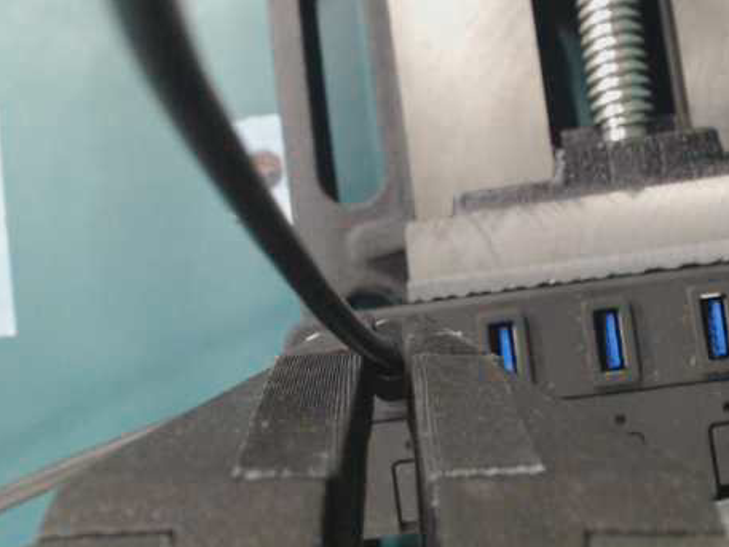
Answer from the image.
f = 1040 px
nearer to lens (the spot at pixel x=650, y=311 / the spot at pixel x=332, y=120) = spot at pixel x=650, y=311
the spot at pixel x=147, y=190 range from camera (meters) = 0.28
farther of the spot at pixel x=450, y=61 and the spot at pixel x=618, y=211 = spot at pixel x=450, y=61
the spot at pixel x=257, y=144 observed depth (meters) = 0.27
